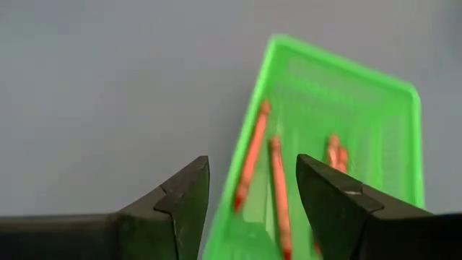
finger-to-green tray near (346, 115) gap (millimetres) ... 126
